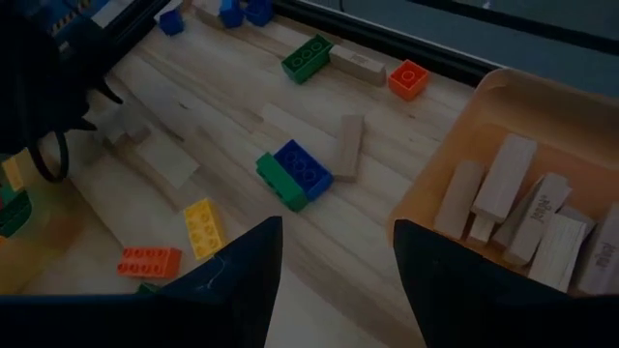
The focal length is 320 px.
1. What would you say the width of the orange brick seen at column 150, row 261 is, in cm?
3.2
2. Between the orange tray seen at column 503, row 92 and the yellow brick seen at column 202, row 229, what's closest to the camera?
orange tray
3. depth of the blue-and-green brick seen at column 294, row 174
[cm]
32.9
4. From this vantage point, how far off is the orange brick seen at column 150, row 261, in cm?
33.6
